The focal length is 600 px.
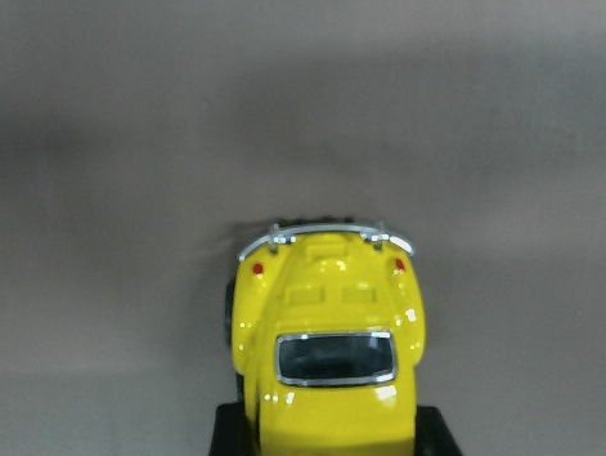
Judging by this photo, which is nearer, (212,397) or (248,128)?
(248,128)

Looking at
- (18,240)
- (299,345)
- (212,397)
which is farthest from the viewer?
(212,397)

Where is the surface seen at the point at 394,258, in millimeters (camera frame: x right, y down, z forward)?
(21, 7, 140)

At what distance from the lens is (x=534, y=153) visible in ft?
0.489

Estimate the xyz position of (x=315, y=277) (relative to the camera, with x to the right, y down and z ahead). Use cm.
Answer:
(0.3, 1.1, 13.3)

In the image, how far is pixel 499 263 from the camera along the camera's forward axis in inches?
6.26

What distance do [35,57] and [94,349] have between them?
7.6 centimetres

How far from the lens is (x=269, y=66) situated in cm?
13.7

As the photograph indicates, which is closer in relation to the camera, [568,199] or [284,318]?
[284,318]

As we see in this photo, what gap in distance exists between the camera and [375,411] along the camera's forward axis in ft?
0.411

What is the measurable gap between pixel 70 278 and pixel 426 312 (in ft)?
0.310

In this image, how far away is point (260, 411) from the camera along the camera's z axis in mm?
128

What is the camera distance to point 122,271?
15.2 centimetres

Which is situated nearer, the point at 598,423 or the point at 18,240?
the point at 18,240

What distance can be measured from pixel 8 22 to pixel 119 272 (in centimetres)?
6.4

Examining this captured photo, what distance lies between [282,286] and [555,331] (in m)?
0.083

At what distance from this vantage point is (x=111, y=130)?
139 millimetres

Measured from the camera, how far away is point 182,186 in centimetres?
14.5

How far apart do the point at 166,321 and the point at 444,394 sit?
0.267 feet

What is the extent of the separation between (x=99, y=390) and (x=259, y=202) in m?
0.071

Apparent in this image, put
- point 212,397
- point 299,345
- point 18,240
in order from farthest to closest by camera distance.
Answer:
point 212,397 > point 18,240 > point 299,345

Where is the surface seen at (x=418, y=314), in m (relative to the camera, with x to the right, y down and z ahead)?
(0.026, 0.020, 0.136)

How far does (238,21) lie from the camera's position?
13.3 centimetres
